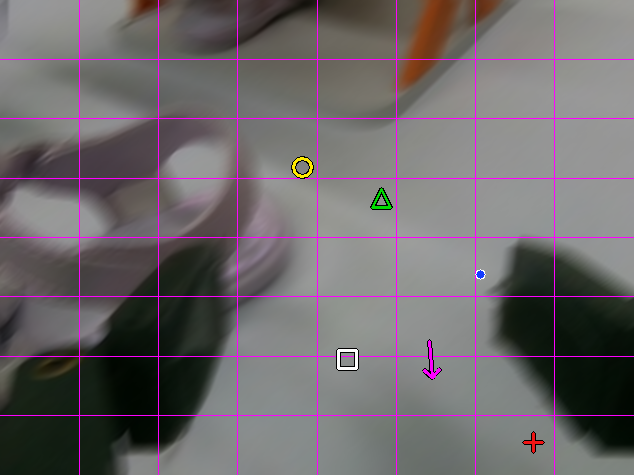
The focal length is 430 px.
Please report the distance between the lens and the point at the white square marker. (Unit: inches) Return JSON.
{"estimate_in": 5.7}
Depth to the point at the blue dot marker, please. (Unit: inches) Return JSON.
{"estimate_in": 6.5}
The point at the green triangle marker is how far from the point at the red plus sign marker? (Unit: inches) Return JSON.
{"estimate_in": 4.4}
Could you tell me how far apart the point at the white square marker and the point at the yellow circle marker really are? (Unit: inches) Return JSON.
{"estimate_in": 4.1}
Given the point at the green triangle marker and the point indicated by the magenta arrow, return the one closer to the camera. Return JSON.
{"estimate": "point indicated by the magenta arrow"}
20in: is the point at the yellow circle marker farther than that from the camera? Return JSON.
{"estimate": false}
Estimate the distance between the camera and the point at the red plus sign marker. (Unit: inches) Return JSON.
{"estimate_in": 4.9}
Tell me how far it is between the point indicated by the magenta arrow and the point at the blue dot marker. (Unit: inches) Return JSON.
{"estimate_in": 1.9}
